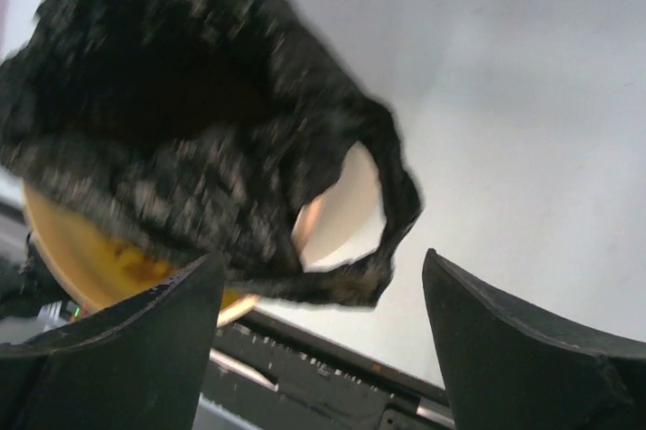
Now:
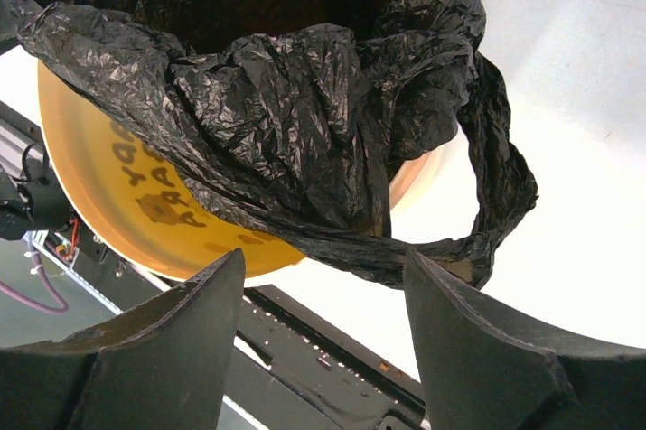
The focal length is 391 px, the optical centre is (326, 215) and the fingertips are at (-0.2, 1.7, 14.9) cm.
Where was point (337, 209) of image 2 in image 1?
[255, 257]
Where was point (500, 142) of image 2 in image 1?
[394, 167]
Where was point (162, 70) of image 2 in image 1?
[108, 179]
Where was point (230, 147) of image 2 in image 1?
[168, 228]
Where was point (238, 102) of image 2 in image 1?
[166, 193]
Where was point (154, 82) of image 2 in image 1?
[104, 189]
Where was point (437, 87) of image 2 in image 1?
[307, 153]
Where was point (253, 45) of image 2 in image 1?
[169, 150]
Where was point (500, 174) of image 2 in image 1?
[398, 193]
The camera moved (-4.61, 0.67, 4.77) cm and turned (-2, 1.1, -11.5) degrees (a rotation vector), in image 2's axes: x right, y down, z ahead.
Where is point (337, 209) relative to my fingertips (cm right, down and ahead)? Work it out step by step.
Same point in image 1: (255, 257)
Lens distortion: small
Without the rotation = (255, 257) rotated by (2, -1.1, 11.5) degrees = (242, 228)
Shift in x = 242 - 337 = -95 px
Pixels from centre = 242 - 326 = -84 px
Depth = (focal length × move right - pixels from centre × move ahead) / shift = (391 × (-4.61) - (-84) × 4.77) / (-95) = (-1802.51 - (-400.68)) / (-95) = -1401.83 / (-95) = 14.8 cm
Right of the camera = (x - centre x) × depth / focal length = (337 - 326) × 14.8 / 391 = 0.4 cm
Down from the camera = (y - centre y) × depth / focal length = (209 - 215) × 14.8 / 391 = -0.2 cm
Offset = (right, down, depth) - fingertips = (0.4, -0.2, 14.8) - (-0.2, 1.7, 14.9) = (0.6, -1.9, -0.1) cm
Between the fingers? maybe
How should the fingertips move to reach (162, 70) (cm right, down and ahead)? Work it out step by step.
Same point in image 1: (108, 179)
Lens distortion: small
Without the rotation = (108, 179) rotated by (2, -1.1, 11.5) degrees = (110, 121)
Shift in x = 110 - 162 = -52 px
Pixels from centre = 110 - 326 = -216 px
Depth = (focal length × move right - pixels from centre × move ahead) / shift = (391 × (-4.61) - (-216) × 4.77) / (-52) = (-1802.51 - (-1030.32)) / (-52) = -772.19 / (-52) = 14.8 cm
Right of the camera = (x - centre x) × depth / focal length = (162 - 326) × 14.8 / 391 = -6.2 cm
Down from the camera = (y - centre y) × depth / focal length = (70 - 215) × 14.8 / 391 = -5.5 cm
Offset = (right, down, depth) - fingertips = (-6.2, -5.5, 14.8) - (-0.2, 1.7, 14.9) = (-6.0, -7.2, -0.1) cm
Between the fingers? no
